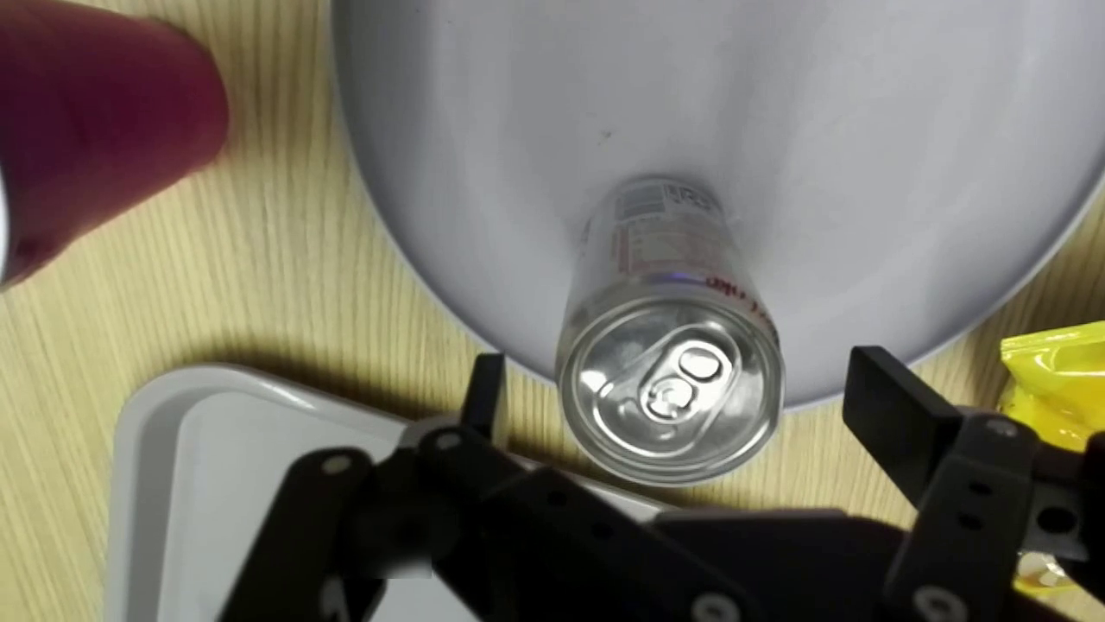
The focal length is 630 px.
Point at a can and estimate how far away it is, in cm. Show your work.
Pixel: (669, 346)
Edges: (556, 380), (752, 292)
Apparent size = sqrt((752 - 556)**2 + (380 - 292)**2) = 215 px
True size ~ 5.2 cm
Distance from the camera = focal length * true size / apparent size = 630 * 5.2 / 215 = 15.2 cm
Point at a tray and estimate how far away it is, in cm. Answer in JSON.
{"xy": [219, 472], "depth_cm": 29.4}
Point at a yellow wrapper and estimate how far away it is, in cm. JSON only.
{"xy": [1058, 375], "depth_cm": 21.8}
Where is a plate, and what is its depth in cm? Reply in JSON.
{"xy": [518, 129], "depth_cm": 22.9}
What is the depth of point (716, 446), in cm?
15.4
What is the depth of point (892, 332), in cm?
24.4
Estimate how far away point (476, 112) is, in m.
0.228
